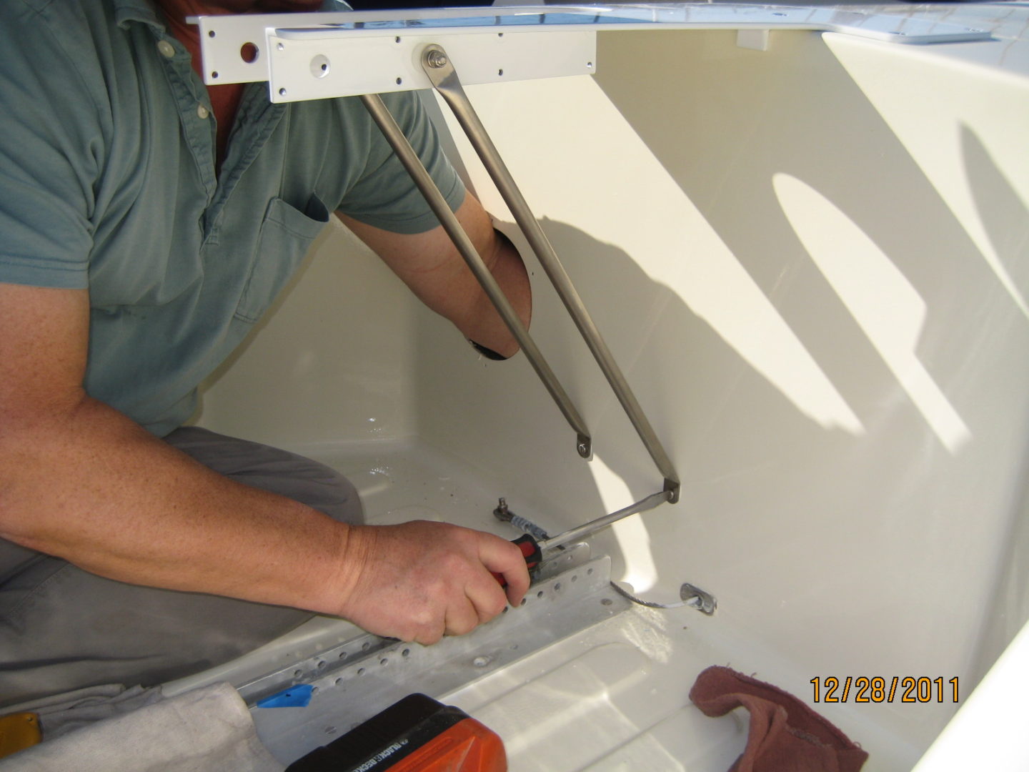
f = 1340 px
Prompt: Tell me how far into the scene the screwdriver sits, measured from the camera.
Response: 1.299 m

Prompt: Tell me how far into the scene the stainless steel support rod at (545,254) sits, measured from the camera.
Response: 1.109 m

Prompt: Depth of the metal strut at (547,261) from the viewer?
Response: 1.117 m

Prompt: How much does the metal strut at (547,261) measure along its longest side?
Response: 0.417 m

